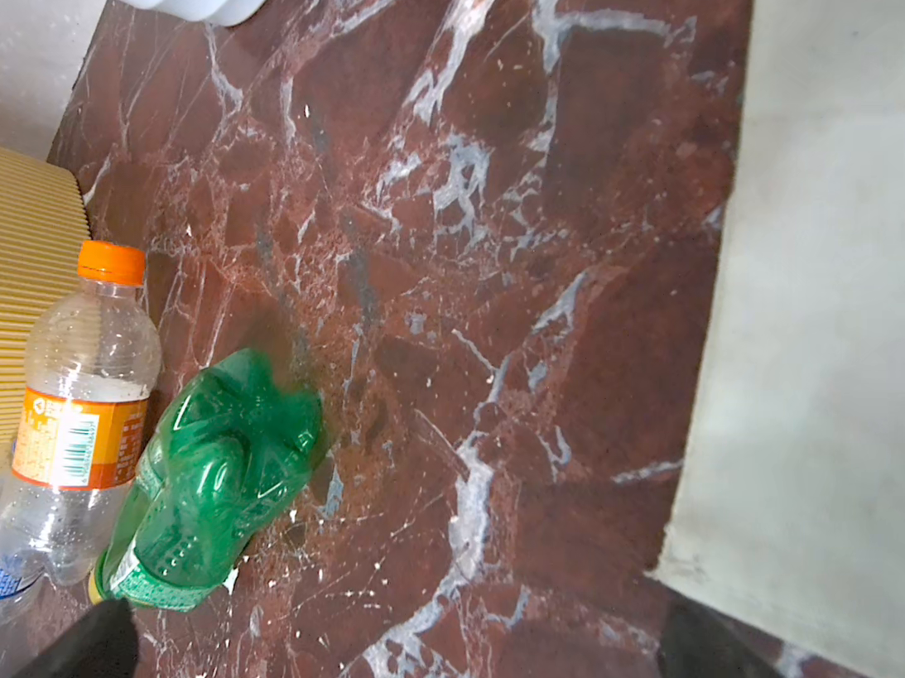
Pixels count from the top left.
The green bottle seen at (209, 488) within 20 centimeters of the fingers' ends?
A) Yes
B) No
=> A)
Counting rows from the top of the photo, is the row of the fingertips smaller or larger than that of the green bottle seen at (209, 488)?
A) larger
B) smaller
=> A)
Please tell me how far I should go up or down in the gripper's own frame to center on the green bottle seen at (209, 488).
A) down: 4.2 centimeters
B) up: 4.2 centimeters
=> A)
